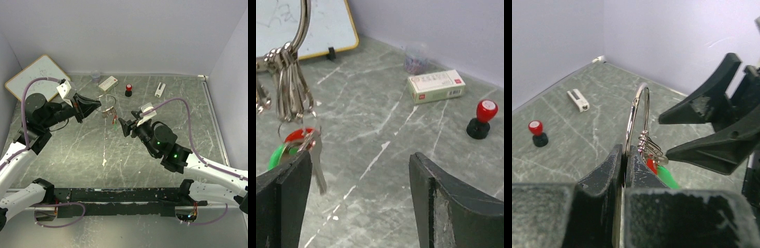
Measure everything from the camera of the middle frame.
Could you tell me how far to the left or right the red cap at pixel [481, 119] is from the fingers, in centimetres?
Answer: 20.4 cm right or so.
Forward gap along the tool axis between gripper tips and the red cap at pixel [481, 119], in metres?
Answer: Approximately 0.244 m.
